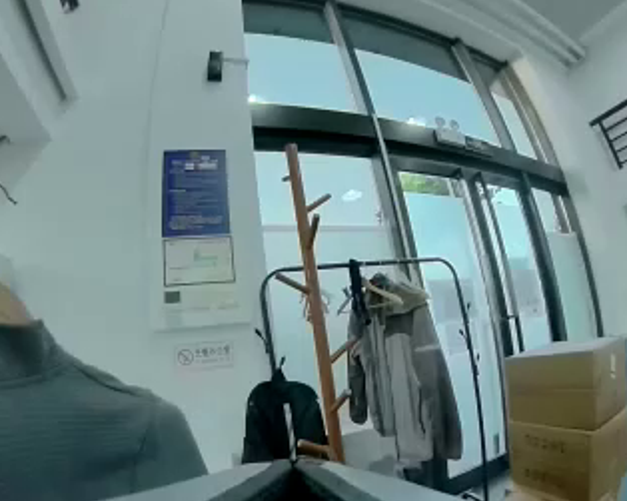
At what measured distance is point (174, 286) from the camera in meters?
1.149

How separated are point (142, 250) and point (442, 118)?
242.6cm

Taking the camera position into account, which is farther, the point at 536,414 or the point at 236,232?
the point at 236,232

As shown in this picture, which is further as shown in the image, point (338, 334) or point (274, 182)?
point (274, 182)

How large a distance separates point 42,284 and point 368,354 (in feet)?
4.960

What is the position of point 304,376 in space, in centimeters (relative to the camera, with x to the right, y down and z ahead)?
(-4.3, 64.5, 145.5)

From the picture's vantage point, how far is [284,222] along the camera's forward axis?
5.903ft

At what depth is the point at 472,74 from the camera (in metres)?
3.203

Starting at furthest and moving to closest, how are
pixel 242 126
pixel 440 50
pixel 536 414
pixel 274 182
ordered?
pixel 440 50
pixel 274 182
pixel 242 126
pixel 536 414

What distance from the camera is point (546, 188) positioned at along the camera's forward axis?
292.8 centimetres

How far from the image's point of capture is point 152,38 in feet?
5.223

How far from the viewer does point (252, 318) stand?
3.963 feet

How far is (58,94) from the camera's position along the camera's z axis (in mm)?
1256

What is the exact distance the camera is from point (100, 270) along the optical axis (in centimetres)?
109.1

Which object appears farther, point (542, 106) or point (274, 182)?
point (542, 106)

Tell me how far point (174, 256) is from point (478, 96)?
11.720 feet

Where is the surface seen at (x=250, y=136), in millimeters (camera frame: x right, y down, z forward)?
(-312, -585, 1504)

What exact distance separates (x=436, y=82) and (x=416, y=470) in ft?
11.111

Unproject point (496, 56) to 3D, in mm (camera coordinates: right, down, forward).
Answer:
(2464, -2720, 3563)

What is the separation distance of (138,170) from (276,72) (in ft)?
4.624

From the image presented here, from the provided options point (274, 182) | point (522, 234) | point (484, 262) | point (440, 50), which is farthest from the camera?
point (440, 50)

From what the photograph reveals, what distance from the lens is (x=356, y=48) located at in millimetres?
2680

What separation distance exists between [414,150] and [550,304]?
1.851 metres
